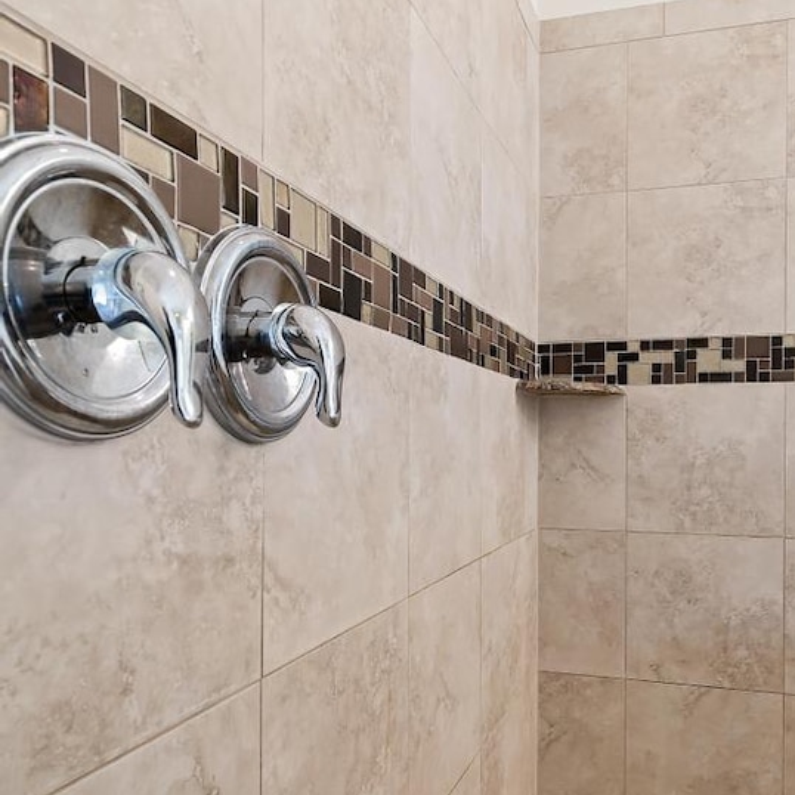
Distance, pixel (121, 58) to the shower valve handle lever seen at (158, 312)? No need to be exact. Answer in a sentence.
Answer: The direct distance between pixel (121, 58) and the shower valve handle lever seen at (158, 312) works out to 19 cm.
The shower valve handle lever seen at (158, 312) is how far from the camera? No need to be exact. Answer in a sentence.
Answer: The range from the camera to the shower valve handle lever seen at (158, 312) is 47 cm.
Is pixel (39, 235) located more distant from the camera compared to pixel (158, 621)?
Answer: no
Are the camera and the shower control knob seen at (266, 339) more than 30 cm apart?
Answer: yes
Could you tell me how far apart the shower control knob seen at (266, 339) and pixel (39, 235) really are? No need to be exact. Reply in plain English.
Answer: Straight-line distance, the shower control knob seen at (266, 339) to pixel (39, 235): 17 cm.
